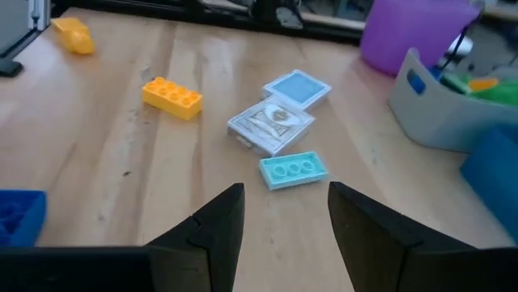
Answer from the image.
1. From which side of the photo should a sideways-moving cover start so that the blue brick near (288, 170) stays visible longer than the yellow brick near (179, 100), left or right?
Left.
2. Suppose a coordinate system puts the yellow brick near (179, 100) at a lower x than the blue brick near (288, 170). Toward which image side, right or left, does x increase?
Right.
